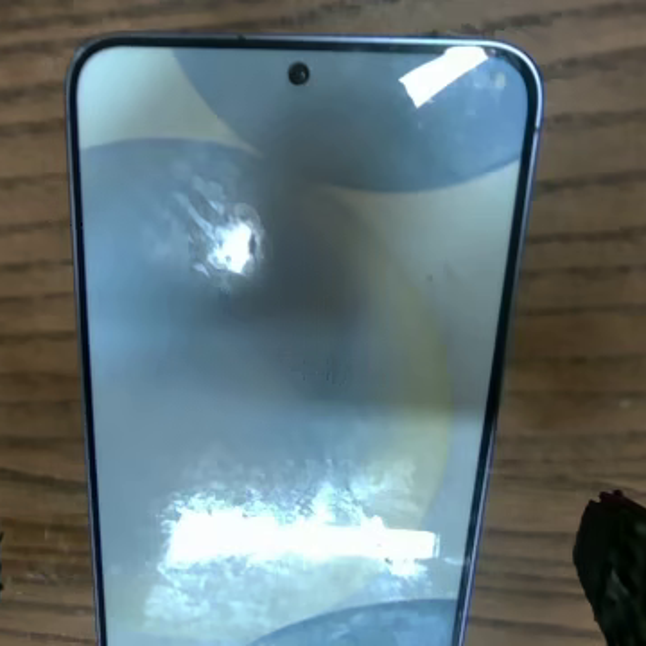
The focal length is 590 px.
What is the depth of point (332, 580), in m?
0.12
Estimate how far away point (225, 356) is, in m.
0.10
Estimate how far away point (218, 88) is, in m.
0.09
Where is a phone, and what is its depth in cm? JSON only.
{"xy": [304, 164], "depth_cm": 9.5}
